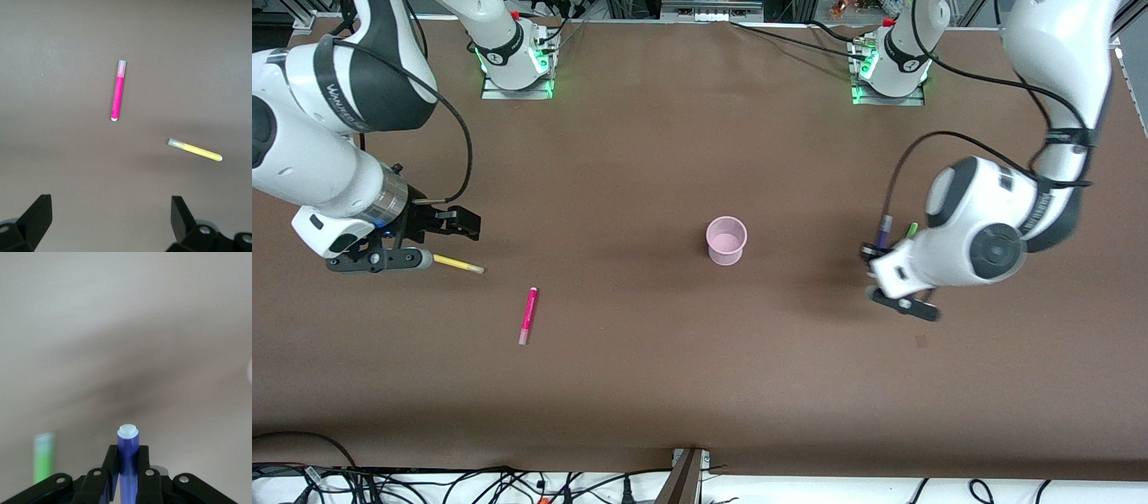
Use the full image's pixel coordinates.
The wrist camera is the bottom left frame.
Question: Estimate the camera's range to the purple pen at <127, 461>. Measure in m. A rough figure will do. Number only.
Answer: 0.15

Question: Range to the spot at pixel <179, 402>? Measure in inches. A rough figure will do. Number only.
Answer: 13

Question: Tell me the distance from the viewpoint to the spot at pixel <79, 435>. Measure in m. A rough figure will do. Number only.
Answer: 0.34

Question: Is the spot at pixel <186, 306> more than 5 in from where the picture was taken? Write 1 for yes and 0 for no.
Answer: 1

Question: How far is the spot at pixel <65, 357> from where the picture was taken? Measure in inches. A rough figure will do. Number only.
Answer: 12

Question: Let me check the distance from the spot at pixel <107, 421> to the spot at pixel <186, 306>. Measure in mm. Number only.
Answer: 217

